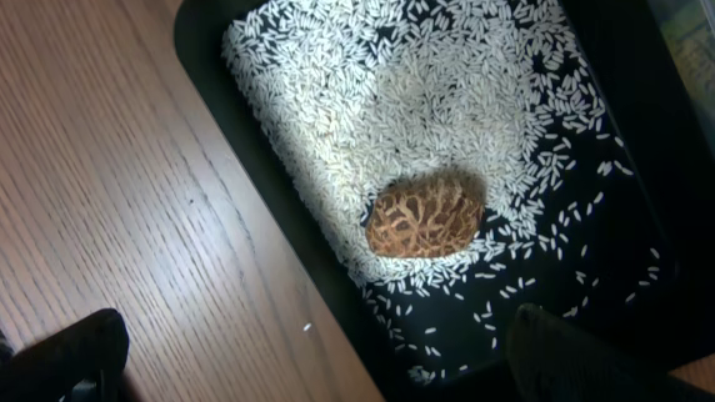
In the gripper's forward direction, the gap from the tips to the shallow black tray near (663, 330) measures 95 millimeters.
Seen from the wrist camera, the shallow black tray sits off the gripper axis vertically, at 98 millimeters down.
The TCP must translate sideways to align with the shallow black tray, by 192 millimeters right.
